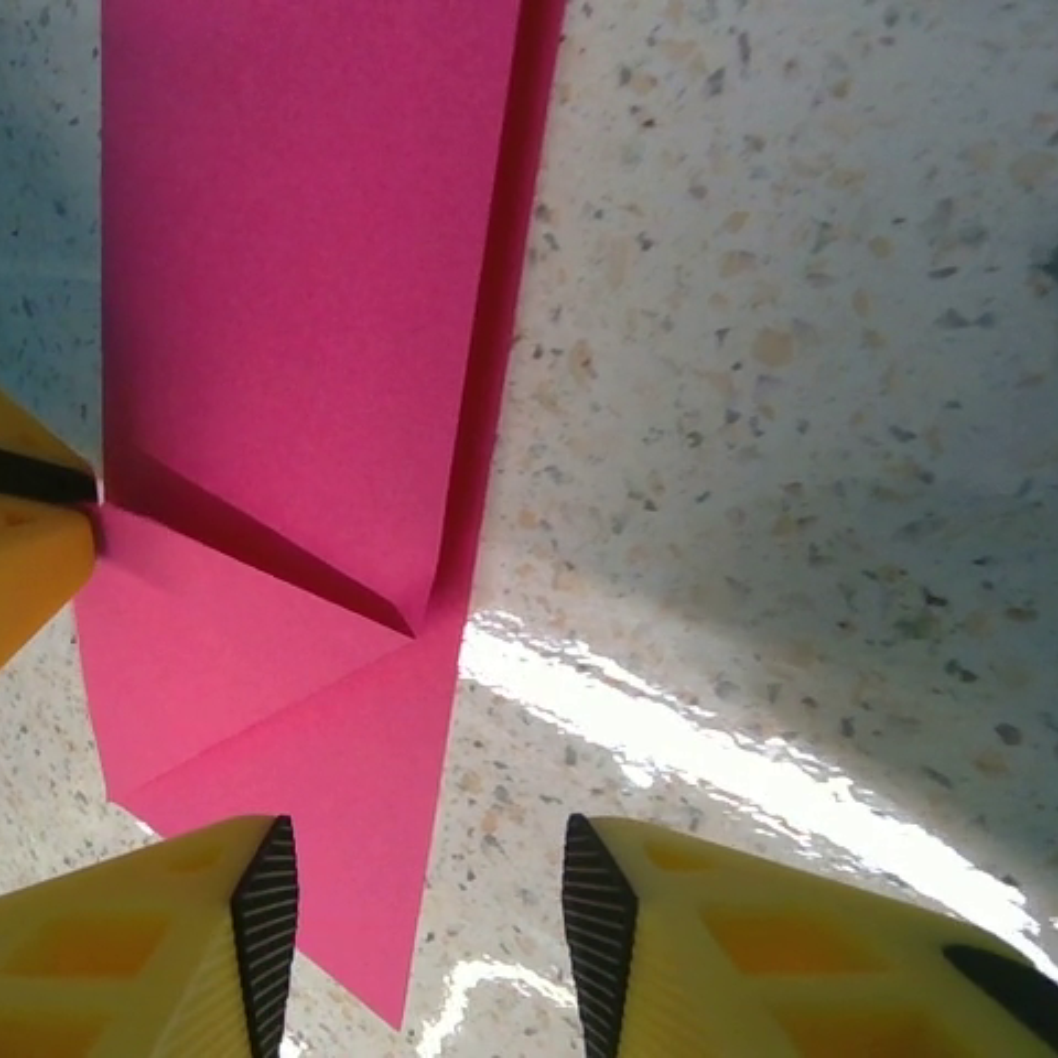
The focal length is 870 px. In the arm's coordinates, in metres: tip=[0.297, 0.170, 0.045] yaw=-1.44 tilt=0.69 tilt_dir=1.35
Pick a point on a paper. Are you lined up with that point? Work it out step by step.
Paper: pixel (318, 170)
Spot straight below the gripper: (596, 729)
Gap right in the picture ≈ -0.049 m
Gap up in the picture ≈ 0.080 m
Picture right, in the arm's axes = (cos(yaw), sin(yaw)) = (cos(-1.44), sin(-1.44)) = (0.130, -0.991)
Picture up, in the arm's axes = (-sin(yaw), cos(yaw)) = (0.991, 0.130)
Move = gap right · picture right + gap up · picture up = -0.049 · (0.130, -0.991) + 0.080 · (0.991, 0.130) = (0.073, 0.059) m
Goal = tip + move = (0.297, 0.170) + (0.073, 0.059) = (0.370, 0.229) m
Length of the move = √(0.073² + 0.059²) = 0.094 m
Lined up (within 0.02 m)? 0.094 ≥ 0.02, so no
